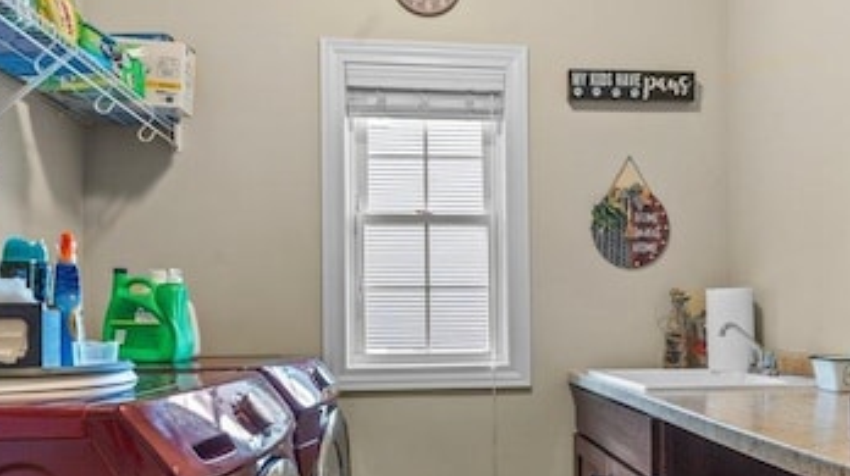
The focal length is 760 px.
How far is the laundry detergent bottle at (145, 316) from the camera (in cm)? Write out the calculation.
Endpoints: (102, 322), (197, 322)
Real size ≈ 25.4 cm
Size in pixels = 197 − 102 = 95 px
Depth = focal length × real size ÷ size in pixels = 760 × 25.4 ÷ 95 = 203.2 cm
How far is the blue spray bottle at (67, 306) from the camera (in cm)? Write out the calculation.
Endpoints: (65, 230), (69, 365)
Real size ≈ 27.0 cm
Size in pixels = √((69 − 65)² + (365 − 230)²) = 135 px
Depth = focal length × real size ÷ size in pixels = 760 × 27.0 ÷ 135 = 152.0 cm
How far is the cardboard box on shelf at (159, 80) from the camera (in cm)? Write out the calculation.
Endpoints: (118, 49), (193, 50)
Real size ≈ 23.6 cm
Size in pixels = √((193 − 118)² + (50 − 49)²) = 75 px
Depth = focal length × real size ÷ size in pixels = 760 × 23.6 ÷ 75 = 239.1 cm
